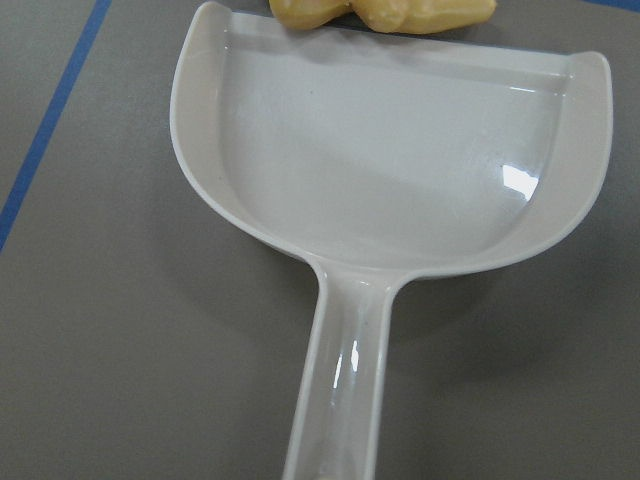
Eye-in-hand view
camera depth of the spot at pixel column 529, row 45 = 29.2 cm
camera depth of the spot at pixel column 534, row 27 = 29.5 cm
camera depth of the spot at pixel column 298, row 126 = 28.5 cm
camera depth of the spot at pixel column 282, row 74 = 29.4 cm
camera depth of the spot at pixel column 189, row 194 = 27.7 cm
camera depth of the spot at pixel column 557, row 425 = 23.9 cm
